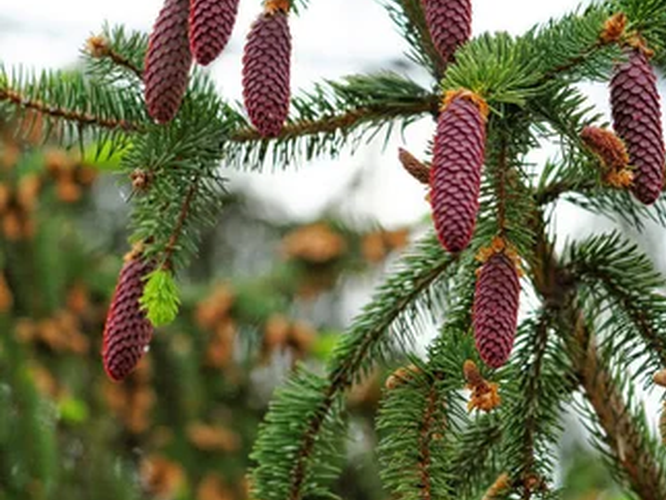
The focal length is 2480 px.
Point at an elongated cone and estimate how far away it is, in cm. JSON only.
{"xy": [170, 54], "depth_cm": 86.2}
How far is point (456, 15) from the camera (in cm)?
85.2
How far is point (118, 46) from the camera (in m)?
0.937
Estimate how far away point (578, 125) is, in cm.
88.0
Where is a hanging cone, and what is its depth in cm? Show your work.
Pixel: (458, 168)
Opposite edges: (451, 251), (464, 91)
Span in pixels = √((464 - 451)² + (251 - 91)²) = 161 px
Actual span ≈ 5.2 cm
Depth = focal length × actual span / span in pixels = 2480 × 5.2 / 161 = 80.1 cm
